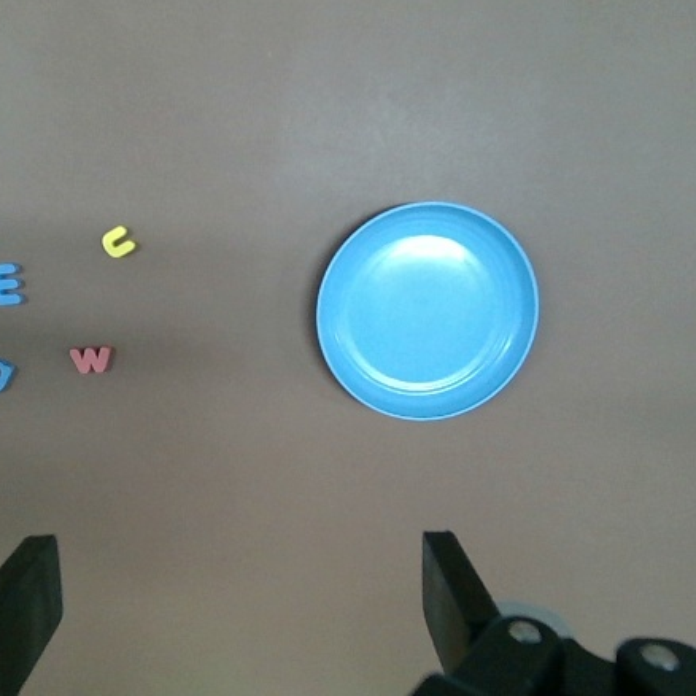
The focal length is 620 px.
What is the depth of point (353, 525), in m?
0.608
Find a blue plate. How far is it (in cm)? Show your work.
Pixel: (426, 310)
Edges: (317, 311), (539, 311)
Apparent span = 539 − 317 = 222 px
Real span ≈ 19.8 cm
Distance = focal length × real span ÷ apparent span = 620 × 19.8 ÷ 222 = 55.3 cm
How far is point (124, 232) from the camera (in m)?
0.541
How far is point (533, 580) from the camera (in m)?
0.625
